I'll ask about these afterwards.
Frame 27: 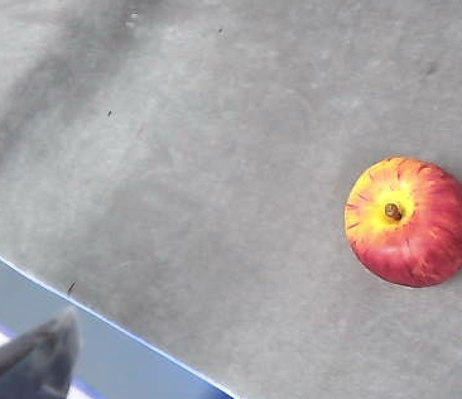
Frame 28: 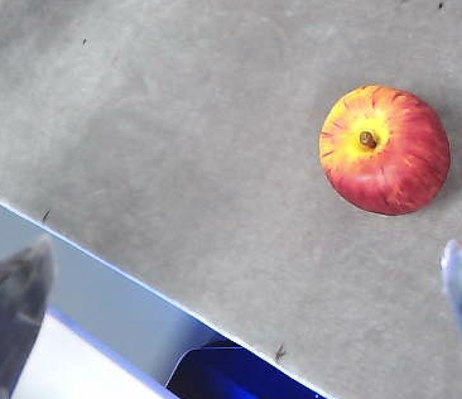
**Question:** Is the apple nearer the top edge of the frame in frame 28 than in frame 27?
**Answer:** yes

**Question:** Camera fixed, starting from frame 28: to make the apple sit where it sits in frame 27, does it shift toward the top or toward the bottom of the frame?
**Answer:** toward the bottom

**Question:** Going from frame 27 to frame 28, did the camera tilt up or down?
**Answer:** down

